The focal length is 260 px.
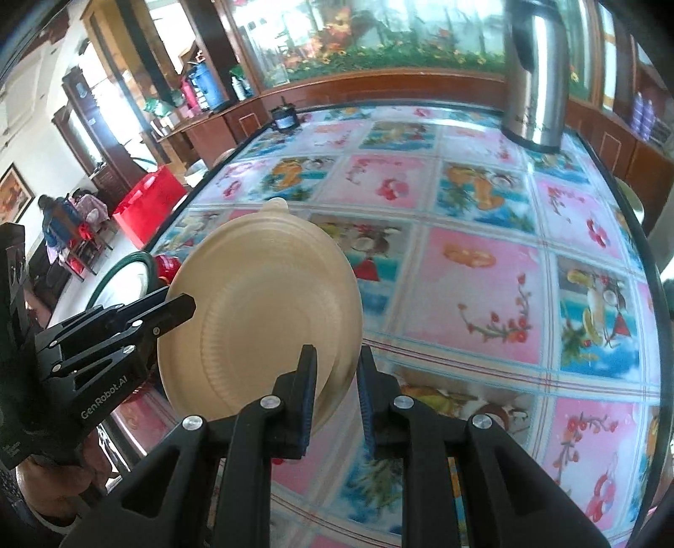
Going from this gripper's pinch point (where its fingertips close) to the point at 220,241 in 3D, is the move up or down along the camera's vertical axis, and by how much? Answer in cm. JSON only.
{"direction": "up", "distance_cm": 6.8}

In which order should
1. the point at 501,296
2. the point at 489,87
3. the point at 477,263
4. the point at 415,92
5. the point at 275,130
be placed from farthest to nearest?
the point at 415,92 > the point at 489,87 > the point at 275,130 > the point at 477,263 > the point at 501,296

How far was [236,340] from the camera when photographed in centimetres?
17.0

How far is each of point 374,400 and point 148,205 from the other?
778 millimetres

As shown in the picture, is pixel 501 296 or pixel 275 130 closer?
pixel 501 296

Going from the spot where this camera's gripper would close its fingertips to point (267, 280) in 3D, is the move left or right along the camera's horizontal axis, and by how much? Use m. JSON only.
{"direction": "left", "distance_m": 0.046}

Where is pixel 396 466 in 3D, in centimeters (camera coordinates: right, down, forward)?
(4.3, 12.5, 14.4)

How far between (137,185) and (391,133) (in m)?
0.866

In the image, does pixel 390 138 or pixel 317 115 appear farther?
pixel 317 115

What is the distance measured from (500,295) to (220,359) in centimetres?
23.1

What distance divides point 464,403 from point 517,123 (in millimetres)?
438

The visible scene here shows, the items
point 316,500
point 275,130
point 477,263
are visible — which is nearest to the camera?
point 316,500

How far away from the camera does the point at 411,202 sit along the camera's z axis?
0.931 ft

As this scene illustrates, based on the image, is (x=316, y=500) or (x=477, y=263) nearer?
(x=316, y=500)

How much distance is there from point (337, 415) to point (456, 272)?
6.26 inches

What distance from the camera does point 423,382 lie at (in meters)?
0.176

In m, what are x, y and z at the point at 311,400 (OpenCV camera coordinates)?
(-0.008, 0.040, 0.085)

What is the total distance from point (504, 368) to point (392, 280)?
125 millimetres

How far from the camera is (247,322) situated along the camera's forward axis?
0.172 metres

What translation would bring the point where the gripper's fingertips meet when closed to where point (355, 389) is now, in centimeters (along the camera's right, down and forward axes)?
(1.5, 4.2, 5.7)

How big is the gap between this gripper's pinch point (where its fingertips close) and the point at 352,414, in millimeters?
75

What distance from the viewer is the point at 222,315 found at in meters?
0.175

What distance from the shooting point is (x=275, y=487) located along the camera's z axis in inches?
5.85

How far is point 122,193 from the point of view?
8.654ft

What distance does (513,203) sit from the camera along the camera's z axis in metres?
0.248

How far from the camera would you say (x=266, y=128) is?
1.896 ft

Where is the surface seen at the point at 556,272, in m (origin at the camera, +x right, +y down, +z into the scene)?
(0.221, -0.014, 0.188)
